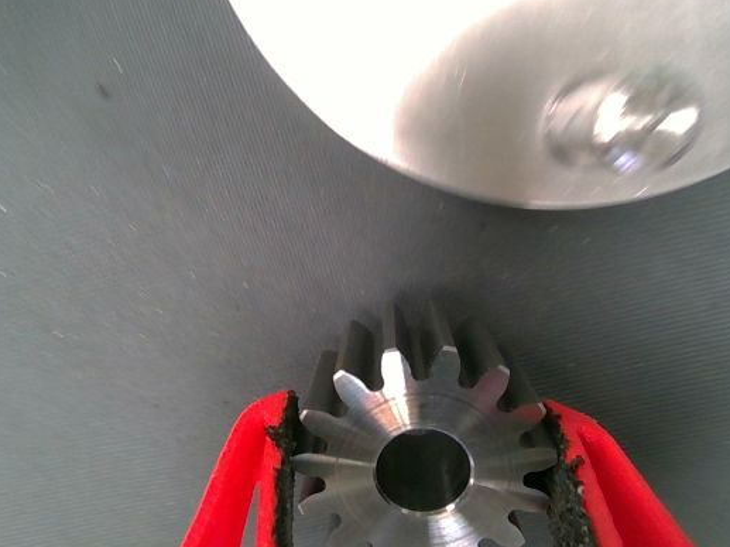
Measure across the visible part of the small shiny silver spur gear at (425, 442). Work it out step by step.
True span ≈ 3.9 cm
Edge pixels: (302, 421), (551, 465)
Span in pixels = √((551 − 302)² + (465 − 421)²) = 253 px
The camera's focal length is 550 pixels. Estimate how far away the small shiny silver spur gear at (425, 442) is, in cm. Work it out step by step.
Depth = focal length × true span / span in pixels = 550 × 3.9 / 253 = 8.5 cm
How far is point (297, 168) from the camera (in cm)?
10.9
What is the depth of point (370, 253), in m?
0.113
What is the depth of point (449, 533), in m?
0.087
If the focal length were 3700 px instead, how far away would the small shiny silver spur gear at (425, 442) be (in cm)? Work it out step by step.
Depth = focal length × true span / span in pixels = 3700 × 3.9 / 253 = 57.0 cm
